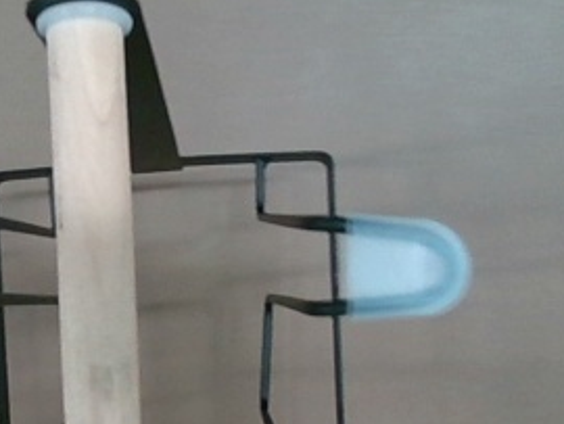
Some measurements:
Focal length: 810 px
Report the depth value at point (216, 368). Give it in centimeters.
38.3 centimeters
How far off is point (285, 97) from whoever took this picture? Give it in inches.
14.8 inches
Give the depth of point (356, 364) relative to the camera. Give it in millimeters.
389 millimeters
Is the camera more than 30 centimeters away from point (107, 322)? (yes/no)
no
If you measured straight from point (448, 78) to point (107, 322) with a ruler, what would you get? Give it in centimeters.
28.0 centimeters
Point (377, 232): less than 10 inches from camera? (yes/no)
yes
